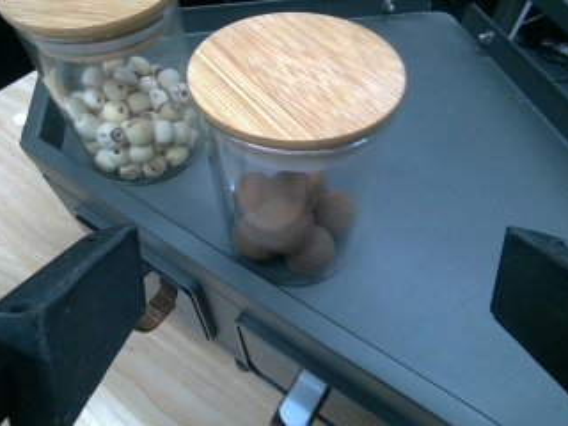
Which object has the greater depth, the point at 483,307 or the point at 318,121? The point at 483,307
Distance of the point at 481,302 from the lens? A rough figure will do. 167 millimetres
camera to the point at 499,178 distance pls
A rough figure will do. 209 millimetres
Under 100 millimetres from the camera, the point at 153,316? No
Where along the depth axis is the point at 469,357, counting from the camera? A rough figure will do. 153 millimetres
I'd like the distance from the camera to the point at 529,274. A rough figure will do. 79 millimetres
